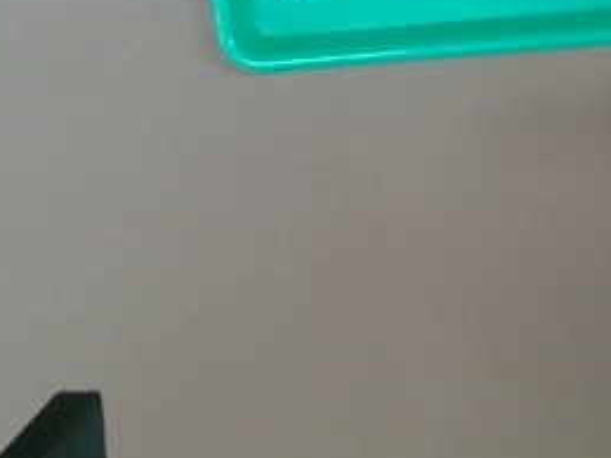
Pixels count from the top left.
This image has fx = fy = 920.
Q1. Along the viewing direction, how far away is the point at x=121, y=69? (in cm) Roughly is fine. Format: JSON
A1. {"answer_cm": 66}

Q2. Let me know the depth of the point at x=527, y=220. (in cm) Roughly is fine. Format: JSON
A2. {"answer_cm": 65}

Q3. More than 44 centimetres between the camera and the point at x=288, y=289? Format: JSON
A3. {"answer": true}

